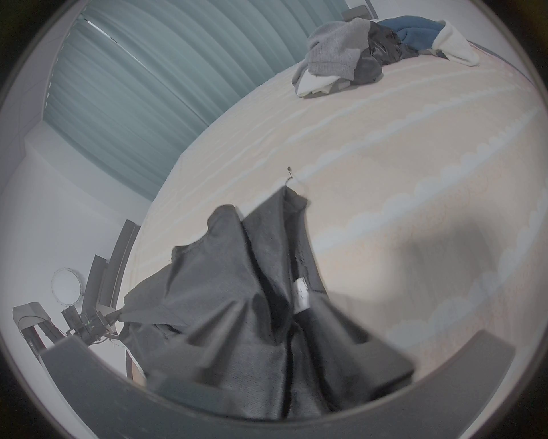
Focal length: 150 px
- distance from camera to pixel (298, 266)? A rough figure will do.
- 10 centimetres.
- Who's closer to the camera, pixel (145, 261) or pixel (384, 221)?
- Pixel (384, 221).
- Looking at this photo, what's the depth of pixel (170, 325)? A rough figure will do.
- 17 centimetres.
